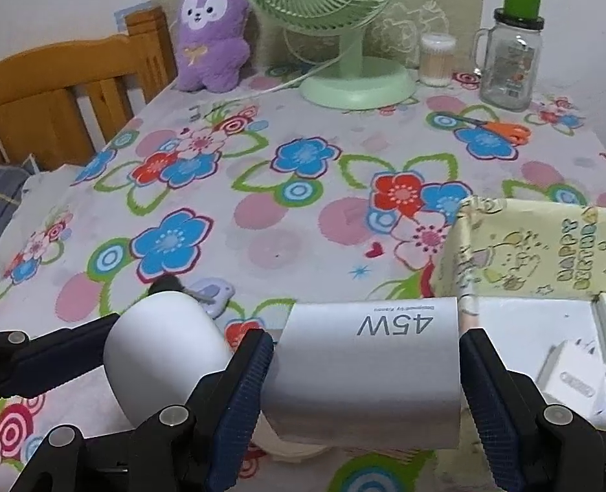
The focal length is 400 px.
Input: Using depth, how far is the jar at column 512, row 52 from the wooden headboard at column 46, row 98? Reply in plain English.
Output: About 97.3 centimeters.
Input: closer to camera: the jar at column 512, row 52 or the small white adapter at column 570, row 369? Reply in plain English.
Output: It looks like the small white adapter is nearer.
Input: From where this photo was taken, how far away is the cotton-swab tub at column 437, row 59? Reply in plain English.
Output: It's about 52.6 centimeters away.
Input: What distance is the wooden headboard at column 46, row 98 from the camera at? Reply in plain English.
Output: About 77.3 centimeters.
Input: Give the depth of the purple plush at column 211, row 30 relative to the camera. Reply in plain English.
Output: 54.8 centimeters.
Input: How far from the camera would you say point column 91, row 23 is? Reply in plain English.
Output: That's 65.8 centimeters.
